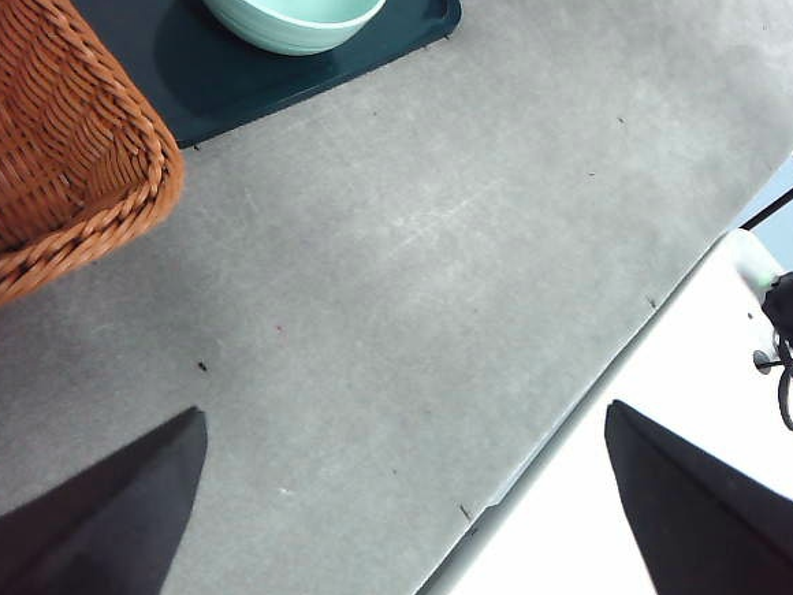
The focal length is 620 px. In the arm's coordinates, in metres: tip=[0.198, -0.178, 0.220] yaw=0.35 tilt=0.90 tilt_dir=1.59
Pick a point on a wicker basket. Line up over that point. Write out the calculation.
Wicker basket: pixel (71, 164)
Spot straight below the gripper: (246, 518)
Gap right in the image ≈ -0.104 m
Gap up in the image ≈ 0.150 m
Image right, in the arm's axes = (cos(yaw), sin(yaw)) = (cos(0.35), sin(0.35)) = (0.939, 0.343)
Image up, in the arm's axes = (-sin(yaw), cos(yaw)) = (-0.343, 0.939)
Move = gap right × image right + gap up × image up = -0.104 × (0.939, 0.343) + 0.150 × (-0.343, 0.939) = (-0.149, 0.105) m
New position = tip + move = (0.198, -0.178) + (-0.149, 0.105) = (0.049, -0.073) m
Distance to move = √((-0.149)² + 0.105²) = 0.182 m
Lined up to begin with (within 0.02 m)? 0.182 ≥ 0.02, so no
